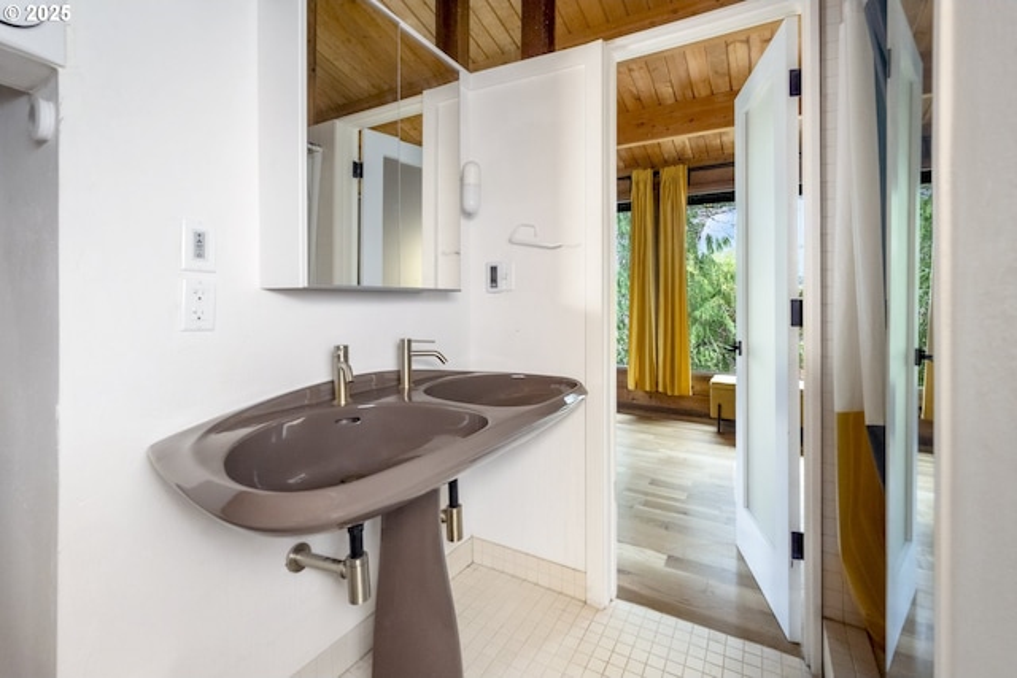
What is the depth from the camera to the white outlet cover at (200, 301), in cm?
96.5
